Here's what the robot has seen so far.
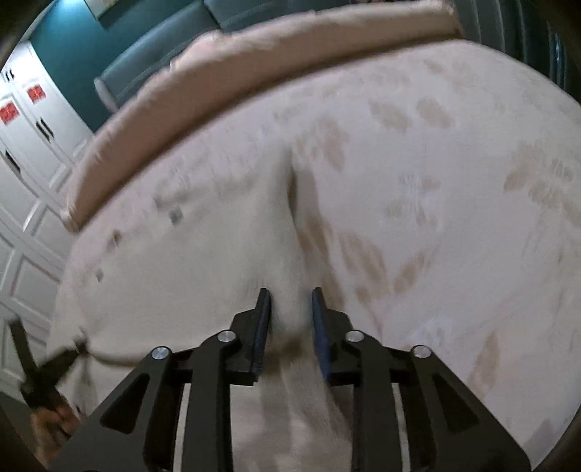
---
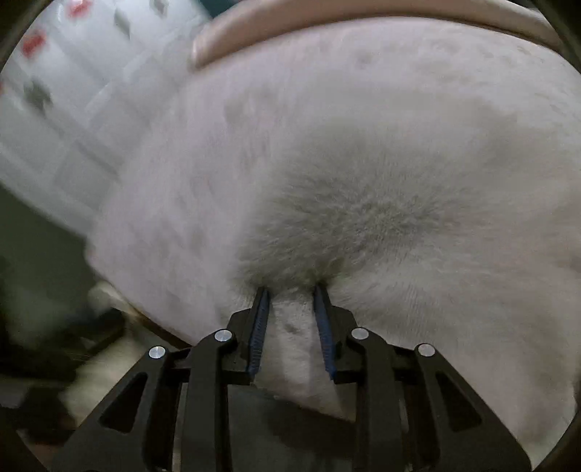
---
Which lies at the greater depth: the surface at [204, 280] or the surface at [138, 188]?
The surface at [138, 188].
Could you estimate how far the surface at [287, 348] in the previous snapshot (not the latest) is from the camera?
Approx. 12.3 centimeters.
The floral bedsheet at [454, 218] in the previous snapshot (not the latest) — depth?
Approx. 13.0 centimeters.
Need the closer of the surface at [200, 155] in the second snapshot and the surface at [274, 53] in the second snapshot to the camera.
The surface at [200, 155] in the second snapshot.
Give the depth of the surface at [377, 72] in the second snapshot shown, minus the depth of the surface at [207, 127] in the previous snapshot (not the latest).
-14.5 centimeters.
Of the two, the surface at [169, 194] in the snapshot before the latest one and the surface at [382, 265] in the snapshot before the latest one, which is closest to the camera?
The surface at [382, 265] in the snapshot before the latest one.
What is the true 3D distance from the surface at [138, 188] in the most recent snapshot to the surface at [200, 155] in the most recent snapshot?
Approx. 22.2 centimeters.
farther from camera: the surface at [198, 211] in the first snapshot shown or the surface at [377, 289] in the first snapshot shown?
The surface at [198, 211] in the first snapshot shown.
